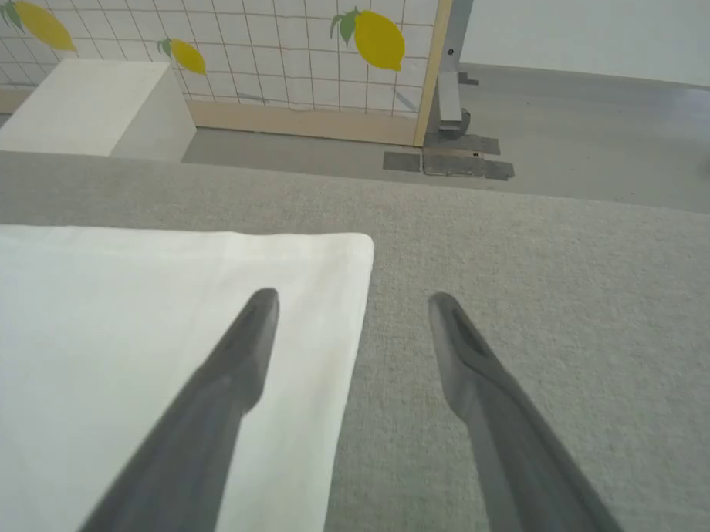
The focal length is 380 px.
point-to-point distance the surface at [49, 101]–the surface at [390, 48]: 58.2 cm
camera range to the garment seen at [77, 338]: 16.0 cm
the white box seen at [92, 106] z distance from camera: 59.9 cm
